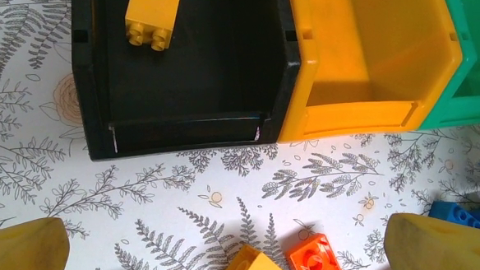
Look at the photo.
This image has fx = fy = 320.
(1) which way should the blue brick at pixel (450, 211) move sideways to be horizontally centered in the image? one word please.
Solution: left
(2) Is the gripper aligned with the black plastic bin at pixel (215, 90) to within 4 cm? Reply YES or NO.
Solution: YES
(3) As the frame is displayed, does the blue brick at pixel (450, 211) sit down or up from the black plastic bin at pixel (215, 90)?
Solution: down
